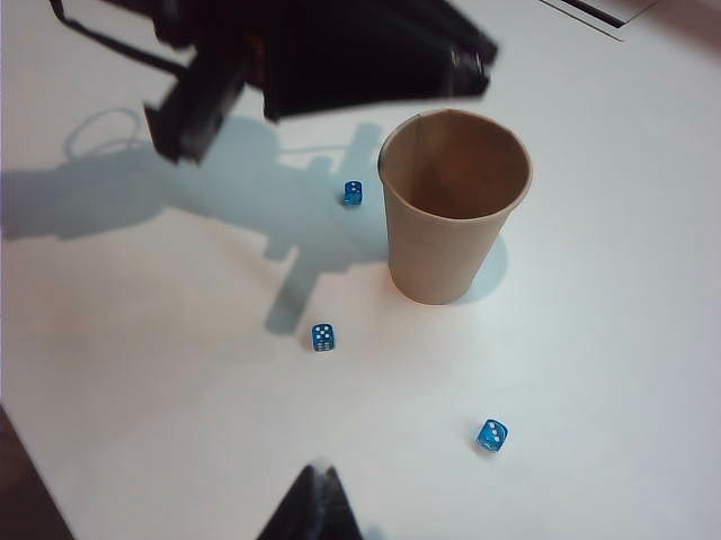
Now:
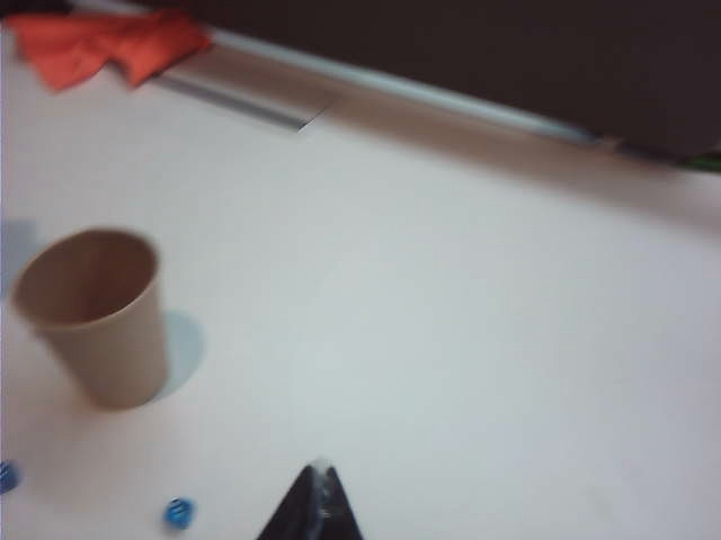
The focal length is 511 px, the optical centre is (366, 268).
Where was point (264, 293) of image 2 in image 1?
[572, 218]
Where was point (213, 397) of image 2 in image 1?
[513, 321]
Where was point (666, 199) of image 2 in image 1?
out of view
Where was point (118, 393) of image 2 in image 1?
[430, 290]
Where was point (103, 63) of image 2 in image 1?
out of view
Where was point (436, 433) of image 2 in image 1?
out of view
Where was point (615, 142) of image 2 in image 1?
out of view
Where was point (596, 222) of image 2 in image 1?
out of view
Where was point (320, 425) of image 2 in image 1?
[633, 391]
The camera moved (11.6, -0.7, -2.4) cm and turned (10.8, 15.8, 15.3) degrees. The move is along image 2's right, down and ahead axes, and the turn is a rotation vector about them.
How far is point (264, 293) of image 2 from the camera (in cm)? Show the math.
Same point in image 1: (572, 218)
Lens distortion: small
With the camera's turn undone = (572, 218) rotated by (-10.8, -15.8, -15.3) degrees = (415, 283)
Parallax in x = 415 - 264 = 151 px
Pixels from centre = 415 - 366 = 49 px
Depth = (focal length * move right - pixels from centre * move ahead) / parallax = (511 * 11.6 - 49 * (-2.4)) / 151 = (5927.6 - (-117.6)) / 151 = 6045.2 / 151 = 40.0 cm
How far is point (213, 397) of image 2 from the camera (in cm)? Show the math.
Same point in image 1: (513, 321)
Lens distortion: small
With the camera's turn undone = (513, 321) rotated by (-10.8, -15.8, -15.3) degrees = (393, 394)
Parallax in x = 393 - 213 = 180 px
Pixels from centre = 393 - 366 = 27 px
Depth = (focal length * move right - pixels from centre * move ahead) / parallax = (511 * 11.6 - 27 * (-2.4)) / 180 = (5927.6 - (-64.8)) / 180 = 5992.4 / 180 = 33.3 cm
